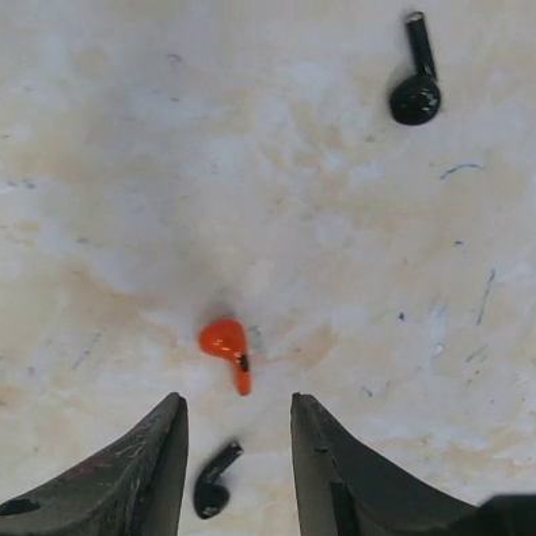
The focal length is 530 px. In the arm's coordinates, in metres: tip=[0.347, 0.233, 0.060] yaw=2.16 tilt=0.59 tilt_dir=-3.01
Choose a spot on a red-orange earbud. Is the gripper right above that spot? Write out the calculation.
Red-orange earbud: pixel (223, 338)
Where the gripper would land: (209, 349)
Offset right in the picture ≈ 0.005 m
Offset up in the picture ≈ 0.004 m
Picture right, in the arm's axes = (cos(yaw), sin(yaw)) = (cos(2.16), sin(2.16)) = (-0.556, 0.831)
Picture up, in the arm's axes = (-sin(yaw), cos(yaw)) = (-0.831, -0.556)
Move = offset right · picture right + offset up · picture up = 0.005 · (-0.556, 0.831) + 0.004 · (-0.831, -0.556) = (-0.006, 0.002) m
Target = tip + move = (0.347, 0.233) + (-0.006, 0.002) = (0.341, 0.235) m
Length of the move = √((-0.006)² + 0.002²) = 0.006 m
Lined up (within 0.02 m)? 0.006 < 0.02, so yes
